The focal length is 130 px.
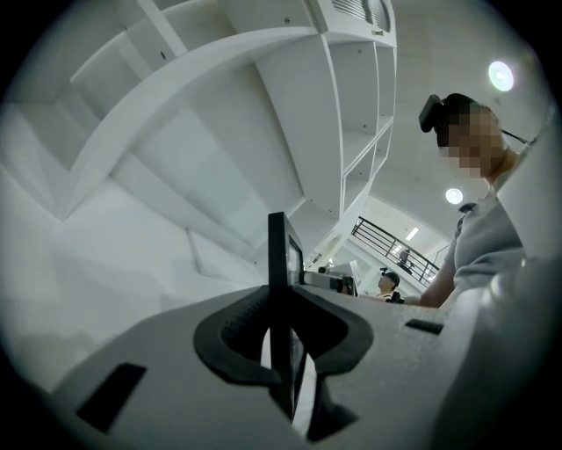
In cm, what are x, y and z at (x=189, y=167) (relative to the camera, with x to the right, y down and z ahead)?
(-28.1, -17.1, 33.9)

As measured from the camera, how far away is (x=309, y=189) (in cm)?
68.0

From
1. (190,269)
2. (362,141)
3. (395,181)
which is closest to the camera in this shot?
(190,269)

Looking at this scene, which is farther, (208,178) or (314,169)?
(314,169)

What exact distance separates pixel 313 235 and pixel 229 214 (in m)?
0.43

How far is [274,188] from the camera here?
62.0 centimetres

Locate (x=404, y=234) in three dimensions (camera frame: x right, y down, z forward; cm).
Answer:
(403.4, 35.4, 346.1)

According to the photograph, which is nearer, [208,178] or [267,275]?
[208,178]

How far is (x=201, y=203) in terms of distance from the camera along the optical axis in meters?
0.42

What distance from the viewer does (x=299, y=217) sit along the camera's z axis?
2.567ft

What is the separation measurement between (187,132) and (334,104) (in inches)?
15.51

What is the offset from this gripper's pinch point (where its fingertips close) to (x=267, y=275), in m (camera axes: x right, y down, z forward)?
(-0.085, 0.223, 0.566)

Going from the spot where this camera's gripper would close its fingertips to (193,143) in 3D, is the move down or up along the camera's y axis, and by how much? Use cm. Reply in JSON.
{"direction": "up", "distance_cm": 28.8}

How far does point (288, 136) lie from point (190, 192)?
0.41 meters

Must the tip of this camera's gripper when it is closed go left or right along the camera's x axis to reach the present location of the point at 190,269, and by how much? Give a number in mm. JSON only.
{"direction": "left", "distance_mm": 220}

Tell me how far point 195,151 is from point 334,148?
0.42 meters

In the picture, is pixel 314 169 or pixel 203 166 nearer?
pixel 203 166

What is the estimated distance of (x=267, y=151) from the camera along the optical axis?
1.617ft

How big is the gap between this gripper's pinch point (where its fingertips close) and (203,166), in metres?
0.43

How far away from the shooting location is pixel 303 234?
0.72 metres

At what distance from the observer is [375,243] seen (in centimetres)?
385.9

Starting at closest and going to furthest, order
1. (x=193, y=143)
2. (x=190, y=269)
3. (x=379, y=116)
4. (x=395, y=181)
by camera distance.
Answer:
(x=190, y=269) < (x=193, y=143) < (x=379, y=116) < (x=395, y=181)

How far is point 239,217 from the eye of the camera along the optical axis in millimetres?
569

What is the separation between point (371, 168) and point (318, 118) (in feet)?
1.66

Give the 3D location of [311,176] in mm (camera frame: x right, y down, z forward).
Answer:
(133, -214, 574)

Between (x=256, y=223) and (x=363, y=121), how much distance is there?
71.0 cm

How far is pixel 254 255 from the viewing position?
0.74m
